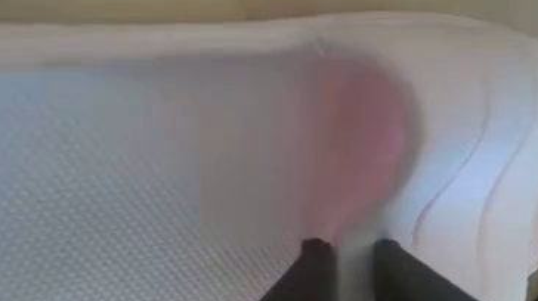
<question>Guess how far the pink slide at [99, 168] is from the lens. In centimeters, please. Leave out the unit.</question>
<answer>10.9</answer>
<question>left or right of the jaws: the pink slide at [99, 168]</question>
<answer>left</answer>
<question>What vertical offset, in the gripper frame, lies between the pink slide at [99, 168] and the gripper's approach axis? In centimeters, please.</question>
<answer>2.0 up</answer>
